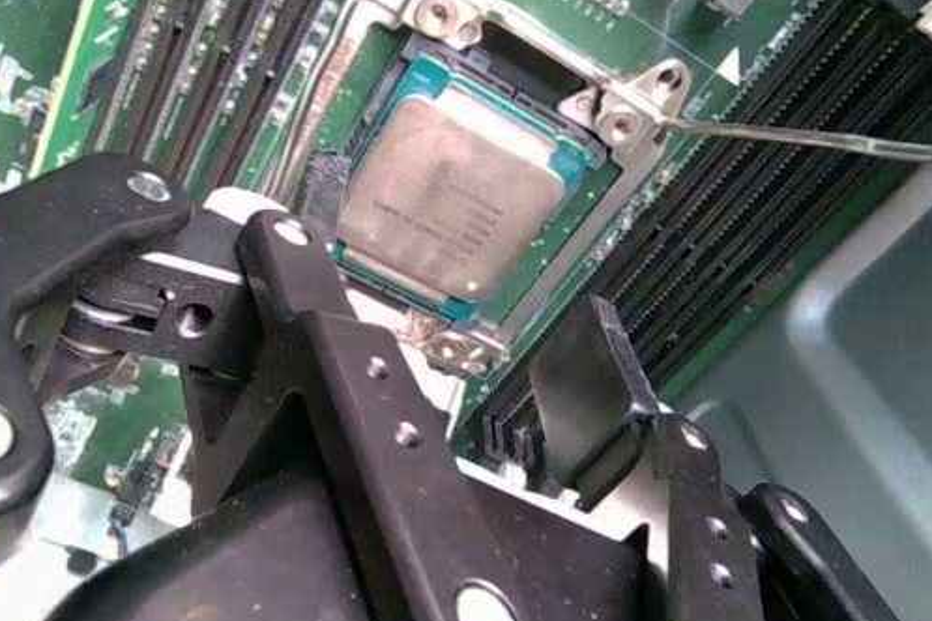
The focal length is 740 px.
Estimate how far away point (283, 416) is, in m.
0.088
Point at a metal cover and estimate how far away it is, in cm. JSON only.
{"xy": [453, 193], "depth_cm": 16.4}
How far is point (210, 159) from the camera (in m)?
0.167
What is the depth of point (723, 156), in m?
0.163
